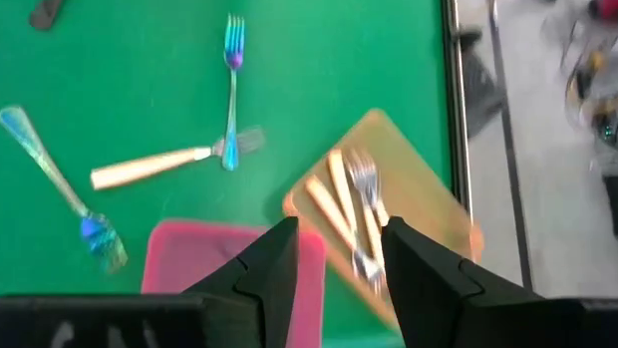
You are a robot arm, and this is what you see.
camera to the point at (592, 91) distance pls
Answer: ~2.278 metres
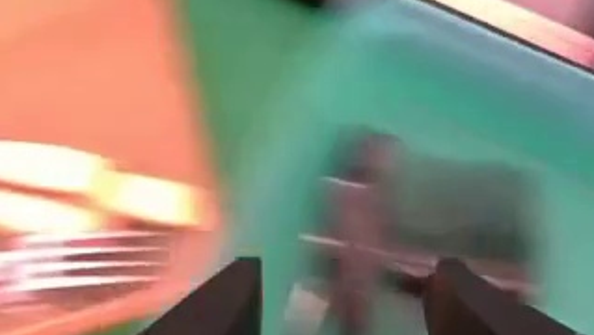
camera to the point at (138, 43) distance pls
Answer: ~0.299 metres
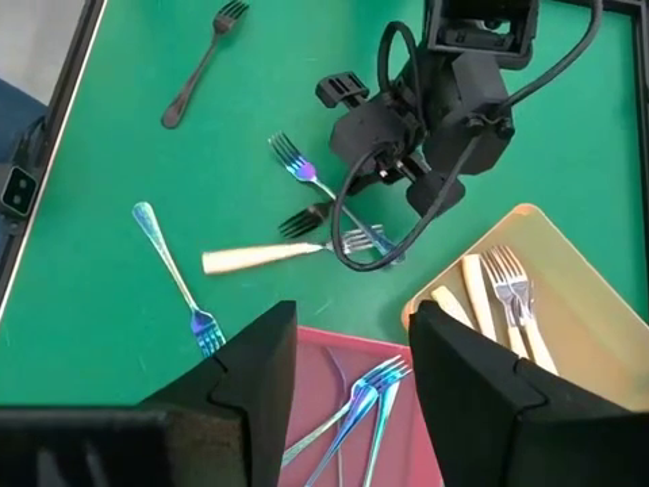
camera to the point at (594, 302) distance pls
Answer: ~0.495 metres
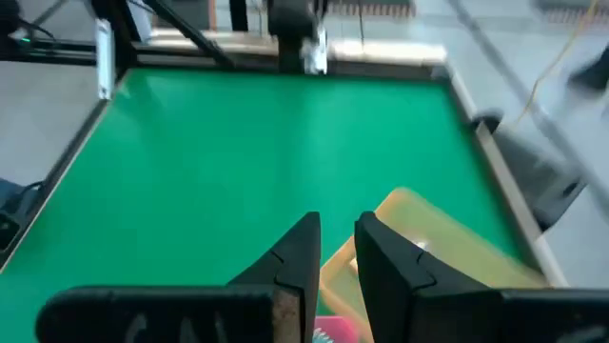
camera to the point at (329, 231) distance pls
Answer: ~0.462 metres
